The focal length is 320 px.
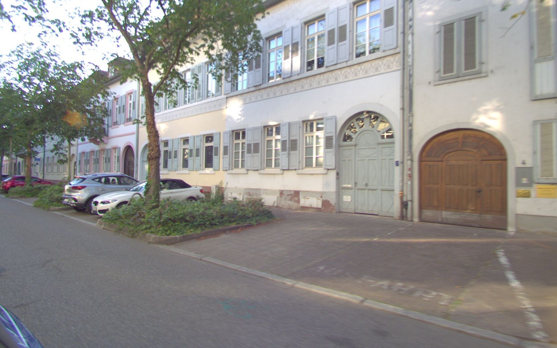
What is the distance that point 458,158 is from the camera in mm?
9494

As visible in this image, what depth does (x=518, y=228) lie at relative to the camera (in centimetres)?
840

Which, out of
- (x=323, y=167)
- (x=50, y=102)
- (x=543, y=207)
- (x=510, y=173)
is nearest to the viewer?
(x=543, y=207)

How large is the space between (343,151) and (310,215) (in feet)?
9.01

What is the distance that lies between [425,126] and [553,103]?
2.96 metres

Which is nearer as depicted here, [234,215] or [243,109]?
[234,215]

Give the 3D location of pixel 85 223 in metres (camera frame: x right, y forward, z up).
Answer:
(-6.45, 10.32, -1.61)

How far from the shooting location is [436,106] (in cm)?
970

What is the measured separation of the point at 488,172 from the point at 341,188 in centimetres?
463

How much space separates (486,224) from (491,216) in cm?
25

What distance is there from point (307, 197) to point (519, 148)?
6.79 meters

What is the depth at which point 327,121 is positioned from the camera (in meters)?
12.1

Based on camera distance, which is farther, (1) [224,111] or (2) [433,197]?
(1) [224,111]

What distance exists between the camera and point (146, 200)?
11492 millimetres

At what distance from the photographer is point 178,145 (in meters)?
19.2

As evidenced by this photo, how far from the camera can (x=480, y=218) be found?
910 cm

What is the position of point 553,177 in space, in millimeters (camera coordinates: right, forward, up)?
(6625, 7948, -77)

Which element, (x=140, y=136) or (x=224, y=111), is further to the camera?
(x=140, y=136)

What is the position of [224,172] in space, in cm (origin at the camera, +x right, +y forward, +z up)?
(-280, 1622, 7)

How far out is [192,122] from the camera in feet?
59.8

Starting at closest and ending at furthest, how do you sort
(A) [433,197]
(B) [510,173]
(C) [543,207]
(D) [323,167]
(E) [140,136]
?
(C) [543,207], (B) [510,173], (A) [433,197], (D) [323,167], (E) [140,136]

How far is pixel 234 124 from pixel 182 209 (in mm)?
8080

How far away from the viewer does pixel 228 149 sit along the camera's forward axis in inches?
629
